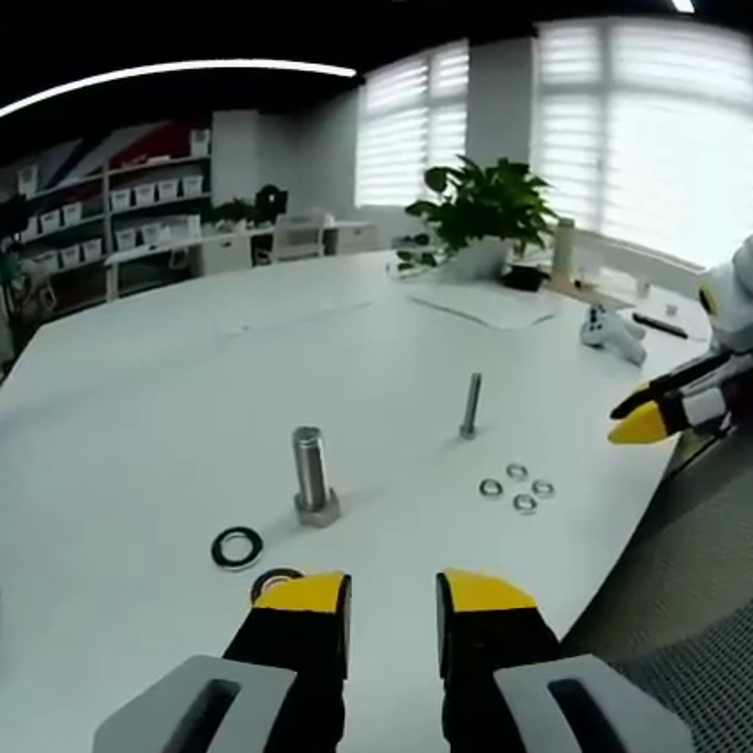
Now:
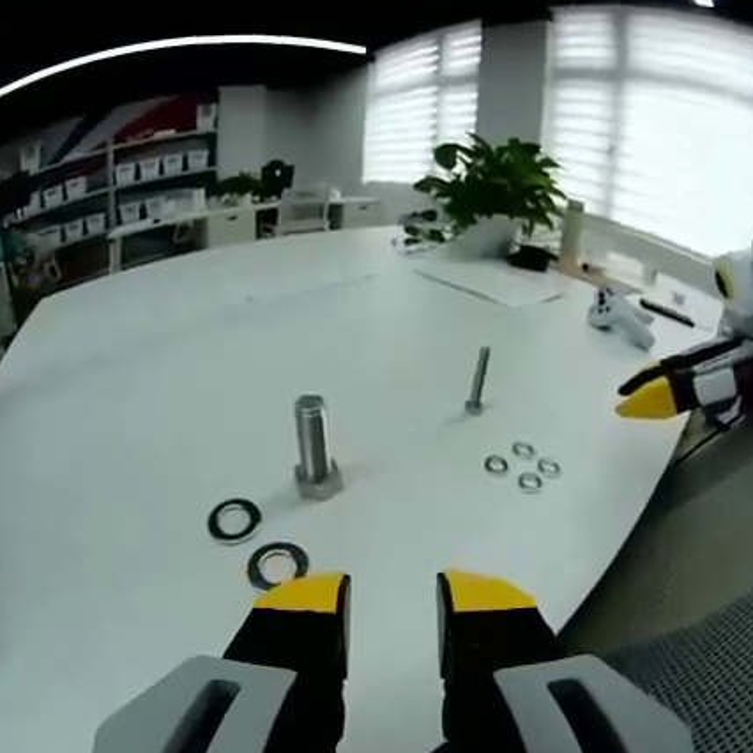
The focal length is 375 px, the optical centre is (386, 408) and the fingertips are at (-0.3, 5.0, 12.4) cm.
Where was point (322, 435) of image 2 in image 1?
[320, 465]
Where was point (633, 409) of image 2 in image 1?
[624, 434]
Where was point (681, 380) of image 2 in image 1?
[670, 403]
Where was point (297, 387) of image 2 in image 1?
[295, 420]
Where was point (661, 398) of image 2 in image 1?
[651, 422]
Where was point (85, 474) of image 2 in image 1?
[88, 502]
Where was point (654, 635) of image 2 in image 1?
[651, 649]
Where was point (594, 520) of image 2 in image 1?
[588, 539]
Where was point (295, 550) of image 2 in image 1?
[296, 575]
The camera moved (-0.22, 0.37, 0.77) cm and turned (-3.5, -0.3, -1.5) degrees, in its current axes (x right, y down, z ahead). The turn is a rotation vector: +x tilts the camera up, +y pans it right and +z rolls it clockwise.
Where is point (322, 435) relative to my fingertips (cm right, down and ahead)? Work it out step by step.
In image 1: (320, 465)
Lens distortion: small
Without the rotation = (320, 465) rotated by (3.5, 0.3, 1.5) degrees = (321, 440)
Shift in y = 440 - 435 = 5 px, too small to triangulate
Depth by eye ≈ 22.0 cm
Right of the camera = (x - centre x) · depth / focal length = (322 - 386) · 22.0 / 375 = -3.8 cm
Down from the camera = (y - centre y) · depth / focal length = (435 - 408) · 22.0 / 375 = 1.6 cm
Offset = (right, down, depth) - fingertips = (-3.8, 1.6, 22.0) - (-0.3, 5.0, 12.4) = (-3.5, -3.4, 9.6) cm
Would the fingertips close on that exact spot? no
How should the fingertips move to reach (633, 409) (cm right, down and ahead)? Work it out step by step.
In image 1: (624, 434)
Lens distortion: too large to triangulate
Depth by eye ≈ 22.1 cm
Right of the camera ≈ 17.2 cm
Down from the camera ≈ 0.0 cm
Offset = (right, down, depth) - fingertips = (17.2, 0.0, 22.1) - (-0.3, 5.0, 12.4) = (17.5, -5.0, 9.7) cm
Would the fingertips close on that exact spot? no
